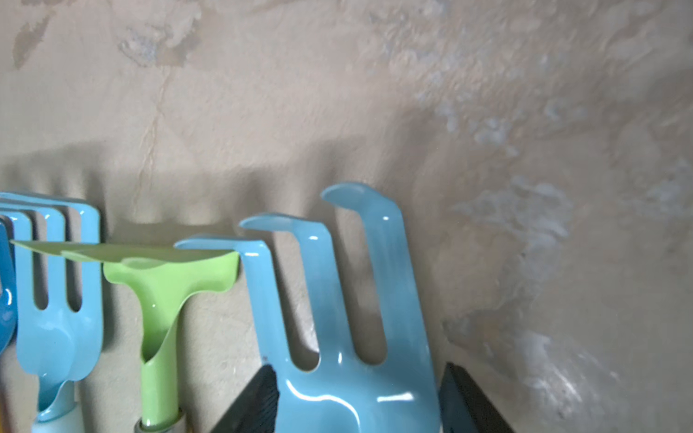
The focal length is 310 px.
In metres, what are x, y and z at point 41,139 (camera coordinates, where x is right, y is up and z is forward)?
(-0.156, 0.037, 0.167)

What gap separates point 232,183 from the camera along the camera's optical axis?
128 millimetres

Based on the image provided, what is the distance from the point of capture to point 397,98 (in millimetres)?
102

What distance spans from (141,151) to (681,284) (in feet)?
0.648

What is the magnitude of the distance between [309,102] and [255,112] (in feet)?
0.076

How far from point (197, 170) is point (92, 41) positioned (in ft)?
0.263

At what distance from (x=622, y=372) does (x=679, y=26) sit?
8.8 cm

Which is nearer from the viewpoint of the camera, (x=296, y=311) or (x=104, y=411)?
(x=296, y=311)

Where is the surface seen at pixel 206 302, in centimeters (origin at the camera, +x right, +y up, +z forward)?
(-6.1, -3.5, 13.9)

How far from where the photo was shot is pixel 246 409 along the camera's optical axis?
7.8 cm

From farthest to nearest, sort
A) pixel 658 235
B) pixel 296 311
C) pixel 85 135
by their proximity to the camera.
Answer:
pixel 85 135
pixel 296 311
pixel 658 235

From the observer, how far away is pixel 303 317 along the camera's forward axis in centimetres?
12.2

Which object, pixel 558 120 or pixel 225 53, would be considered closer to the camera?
pixel 558 120

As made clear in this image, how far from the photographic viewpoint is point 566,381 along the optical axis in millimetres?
92

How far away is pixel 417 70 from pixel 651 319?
0.313 feet

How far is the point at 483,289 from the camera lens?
0.098 m

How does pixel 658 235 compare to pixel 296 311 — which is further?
pixel 296 311

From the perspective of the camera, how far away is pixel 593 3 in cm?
8.1

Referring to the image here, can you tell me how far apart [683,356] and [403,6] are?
0.124m

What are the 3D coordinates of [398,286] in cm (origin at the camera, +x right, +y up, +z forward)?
(1.8, -2.2, 10.5)

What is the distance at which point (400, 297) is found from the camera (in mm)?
105

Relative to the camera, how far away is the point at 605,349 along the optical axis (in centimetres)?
8.8

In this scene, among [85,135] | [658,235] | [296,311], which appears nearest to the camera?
[658,235]
